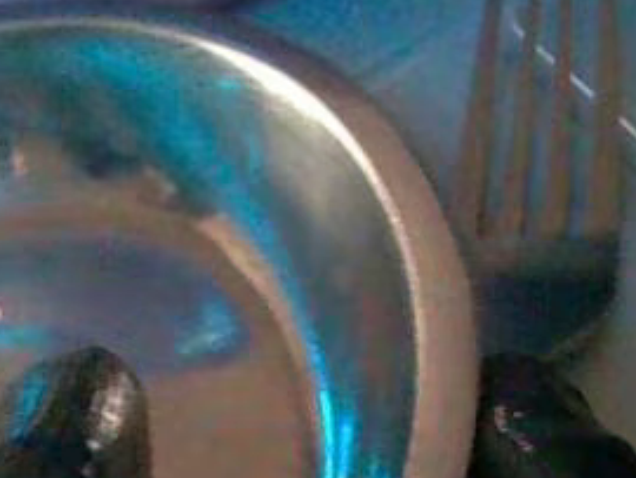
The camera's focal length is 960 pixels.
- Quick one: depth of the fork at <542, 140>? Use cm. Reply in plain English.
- That's 13.5 cm.
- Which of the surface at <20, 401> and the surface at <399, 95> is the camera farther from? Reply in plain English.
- The surface at <399, 95> is the more distant one.
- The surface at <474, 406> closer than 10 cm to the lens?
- Yes
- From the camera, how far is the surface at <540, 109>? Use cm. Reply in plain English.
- Its depth is about 13.9 cm.
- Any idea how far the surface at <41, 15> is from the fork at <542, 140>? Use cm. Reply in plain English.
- I'd say 7.7 cm.
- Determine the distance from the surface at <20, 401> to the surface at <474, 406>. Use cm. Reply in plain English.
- Approximately 4.1 cm.
